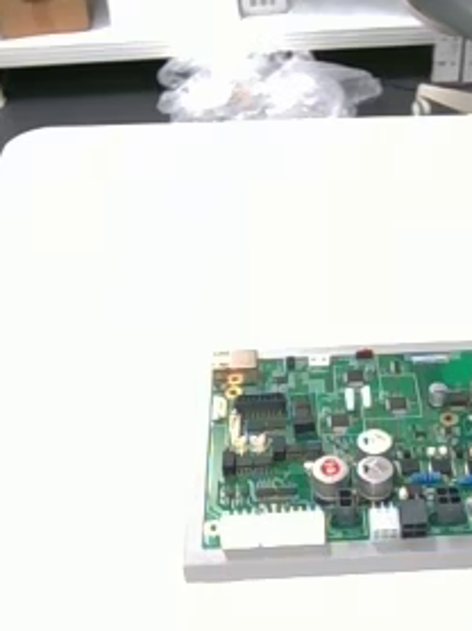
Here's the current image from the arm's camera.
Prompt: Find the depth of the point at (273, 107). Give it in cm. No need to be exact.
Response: Approx. 252 cm

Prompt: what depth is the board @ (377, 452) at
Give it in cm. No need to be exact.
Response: Approx. 47 cm

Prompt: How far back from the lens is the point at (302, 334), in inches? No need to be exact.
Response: Approx. 32 in

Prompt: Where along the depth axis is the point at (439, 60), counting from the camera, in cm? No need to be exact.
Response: Approx. 281 cm

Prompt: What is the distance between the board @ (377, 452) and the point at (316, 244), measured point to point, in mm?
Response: Approx. 479 mm

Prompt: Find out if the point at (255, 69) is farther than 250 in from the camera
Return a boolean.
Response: False

